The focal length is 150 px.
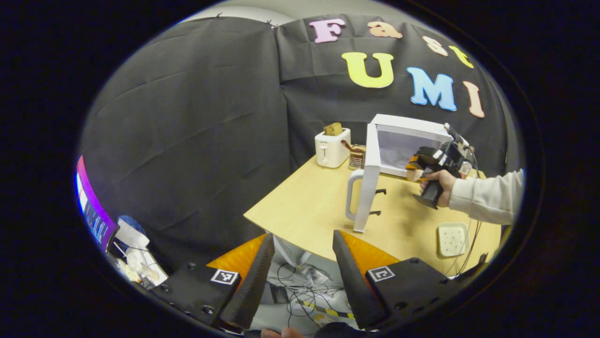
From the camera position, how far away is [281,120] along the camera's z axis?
105.9 centimetres

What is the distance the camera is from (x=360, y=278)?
62 mm

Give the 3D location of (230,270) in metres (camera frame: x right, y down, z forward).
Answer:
(-0.047, 0.076, 0.071)

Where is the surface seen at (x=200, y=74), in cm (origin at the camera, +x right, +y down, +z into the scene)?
(-50.7, -55.4, 46.9)

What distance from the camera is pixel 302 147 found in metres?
1.261

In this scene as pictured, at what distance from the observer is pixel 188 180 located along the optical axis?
1.953 feet

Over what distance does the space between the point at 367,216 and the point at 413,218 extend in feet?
0.729

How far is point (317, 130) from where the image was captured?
112.0 cm

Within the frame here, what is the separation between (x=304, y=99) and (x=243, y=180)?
78.5 cm

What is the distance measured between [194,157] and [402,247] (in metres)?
0.950

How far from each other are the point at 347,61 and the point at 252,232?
1.578 metres

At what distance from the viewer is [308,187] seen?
66.2 cm

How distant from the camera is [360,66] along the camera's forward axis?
0.695 metres

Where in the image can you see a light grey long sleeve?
(487, 197)

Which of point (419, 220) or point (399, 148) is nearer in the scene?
point (419, 220)

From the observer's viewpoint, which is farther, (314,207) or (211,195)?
(211,195)

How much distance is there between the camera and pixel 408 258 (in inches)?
10.67

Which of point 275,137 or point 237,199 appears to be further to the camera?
point 275,137
